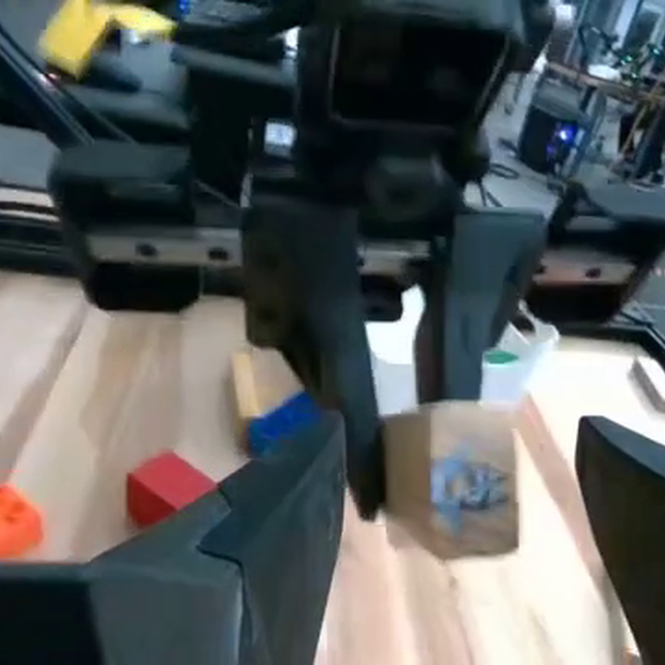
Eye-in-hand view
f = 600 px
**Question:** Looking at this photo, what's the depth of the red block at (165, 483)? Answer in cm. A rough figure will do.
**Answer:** Approximately 33 centimetres

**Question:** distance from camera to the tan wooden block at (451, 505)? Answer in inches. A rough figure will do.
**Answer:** Approximately 5 inches

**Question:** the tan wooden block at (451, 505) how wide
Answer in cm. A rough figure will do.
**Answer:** Approximately 3 centimetres

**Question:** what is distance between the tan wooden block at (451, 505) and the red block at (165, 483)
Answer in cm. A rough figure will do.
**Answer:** Approximately 25 centimetres

